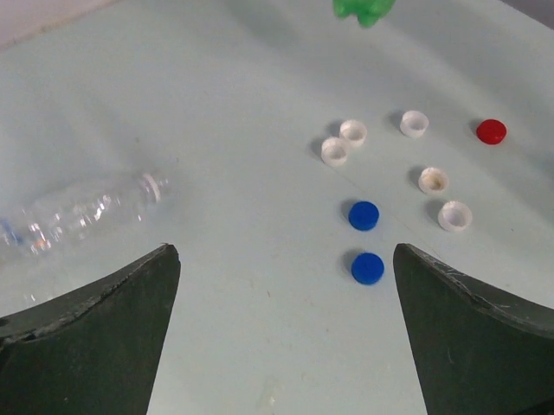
If the white bottle cap seen at (455, 215) is to end up where the blue cap seen at (366, 268) is now, must it go left or right in the camera view? left
Suppose a hand presses on the camera-view right side of the blue cap seen at (366, 268) and shoves it sideways; will the blue cap seen at (366, 268) go toward the gripper or away from the gripper? toward the gripper
From the camera's view, to sweep the white bottle cap seen at (455, 215) away from the gripper, do you sweep to the right? yes
